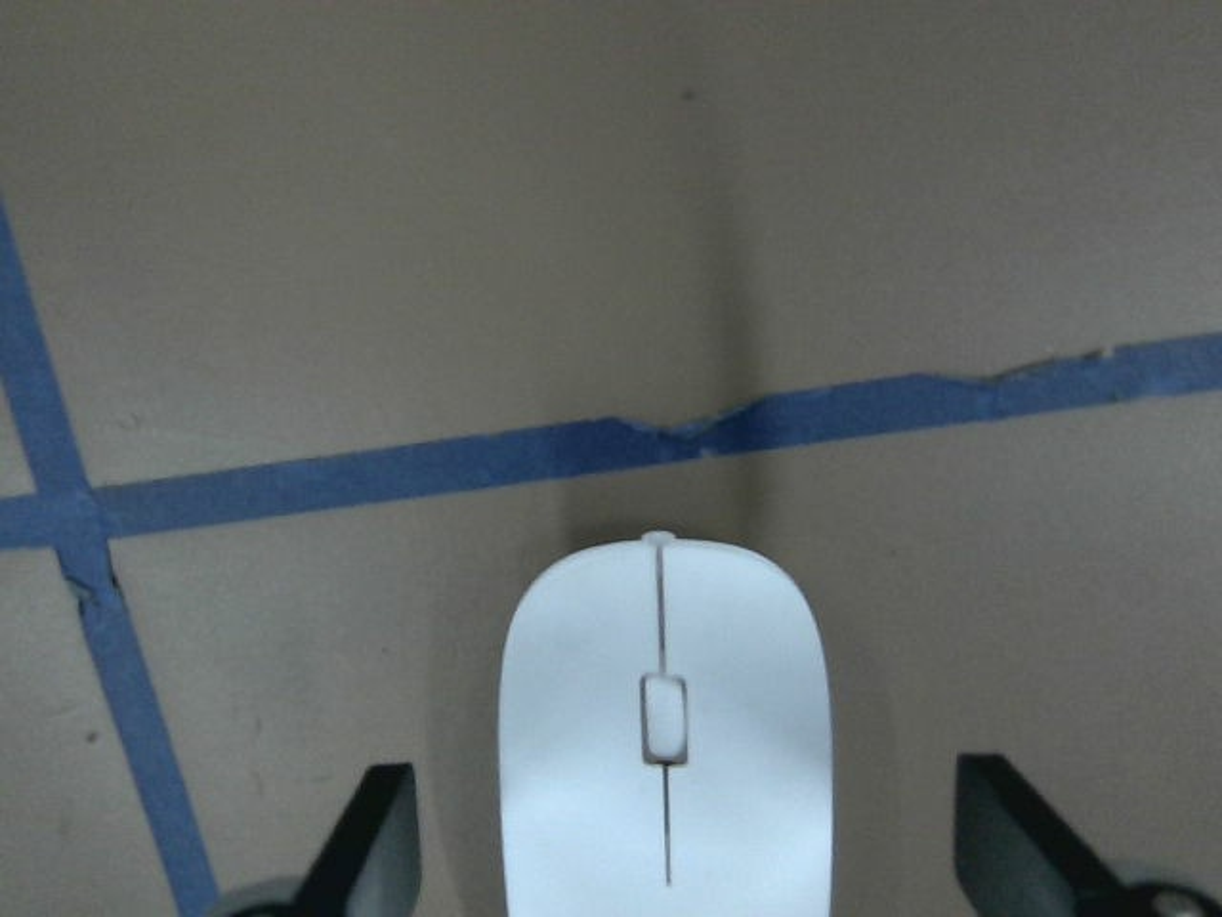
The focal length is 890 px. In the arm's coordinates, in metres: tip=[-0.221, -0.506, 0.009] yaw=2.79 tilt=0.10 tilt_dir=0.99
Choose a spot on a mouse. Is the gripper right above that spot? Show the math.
Mouse: at (663, 717)
Spot straight below the gripper: (680, 778)
Offset right in the image ≈ -0.004 m
Offset up in the image ≈ 0.017 m
Image right, in the arm's axes = (cos(yaw), sin(yaw)) = (cos(2.79), sin(2.79)) = (-0.939, 0.344)
Image up, in the arm's axes = (-sin(yaw), cos(yaw)) = (-0.344, -0.939)
Move = offset right · image right + offset up · image up = -0.004 · (-0.939, 0.344) + 0.017 · (-0.344, -0.939) = (-0.002, -0.017) m
New position = tip + move = (-0.221, -0.506) + (-0.002, -0.017) = (-0.223, -0.523) m
Length of the move = √((-0.002)² + (-0.017)²) = 0.017 m
Lined up (within 0.02 m)? 0.017 < 0.02, so yes
